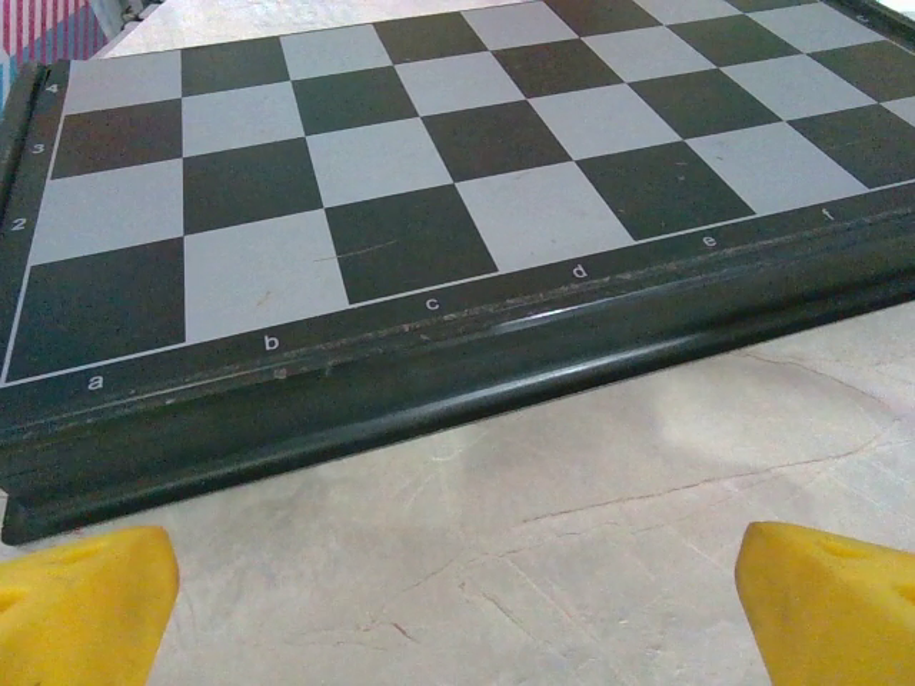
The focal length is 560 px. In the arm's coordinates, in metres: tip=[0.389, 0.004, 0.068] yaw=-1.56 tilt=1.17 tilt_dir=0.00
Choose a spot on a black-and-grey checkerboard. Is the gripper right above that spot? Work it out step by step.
Black-and-grey checkerboard: pixel (249, 200)
Where the gripper would land: (448, 638)
Offset right in the image ~ -0.062 m
Offset up in the image ~ 0.111 m
Image right, in the arm's axes = (cos(yaw), sin(yaw)) = (cos(-1.56), sin(-1.56)) = (0.011, -1.000)
Image up, in the arm's axes = (-sin(yaw), cos(yaw)) = (1.000, 0.011)
Move = offset right * image right + offset up * image up = -0.062 * (0.011, -1.000) + 0.111 * (1.000, 0.011) = (0.110, 0.063) m
Target = tip + move = (0.389, 0.004) + (0.110, 0.063) = (0.499, 0.067) m
Distance to move = sqrt(0.110**2 + 0.063**2) = 0.127 m
Lined up (within 0.02 m)? 0.127 >= 0.02, so no
